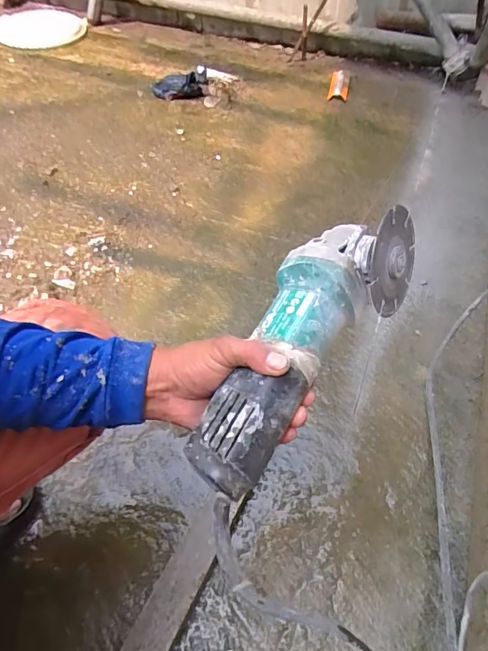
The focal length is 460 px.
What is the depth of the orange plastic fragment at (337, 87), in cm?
149.8
